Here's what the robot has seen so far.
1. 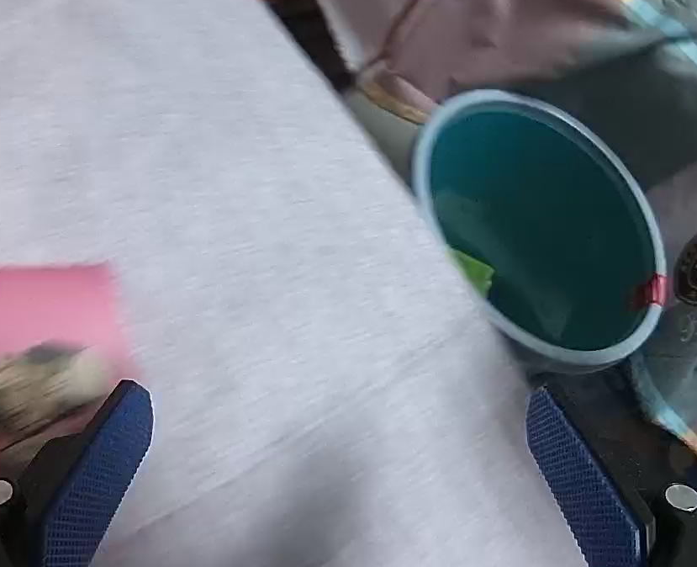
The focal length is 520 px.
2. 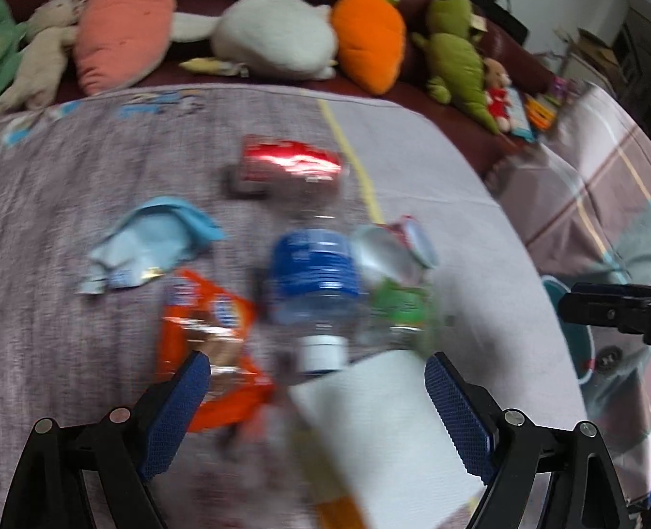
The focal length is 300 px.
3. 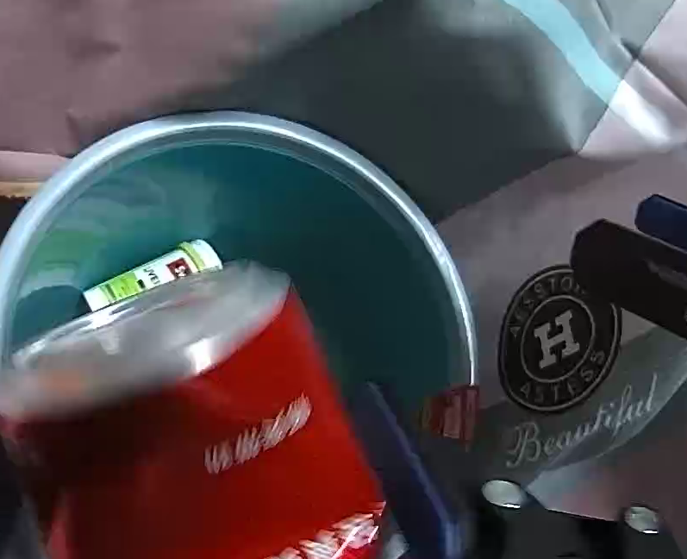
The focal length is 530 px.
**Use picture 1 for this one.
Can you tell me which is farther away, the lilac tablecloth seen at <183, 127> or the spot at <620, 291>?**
I'd go with the spot at <620, 291>.

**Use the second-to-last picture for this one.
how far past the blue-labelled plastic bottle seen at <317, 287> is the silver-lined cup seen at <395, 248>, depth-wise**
About 8.1 centimetres further away.

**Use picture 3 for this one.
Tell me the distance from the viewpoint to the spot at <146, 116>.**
About 22.9 centimetres.

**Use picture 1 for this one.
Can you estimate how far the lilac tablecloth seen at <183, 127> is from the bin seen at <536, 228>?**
approx 38.8 centimetres

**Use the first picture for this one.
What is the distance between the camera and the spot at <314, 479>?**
Roughly 17.4 centimetres.

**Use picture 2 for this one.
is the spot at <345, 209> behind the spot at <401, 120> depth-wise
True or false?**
False.

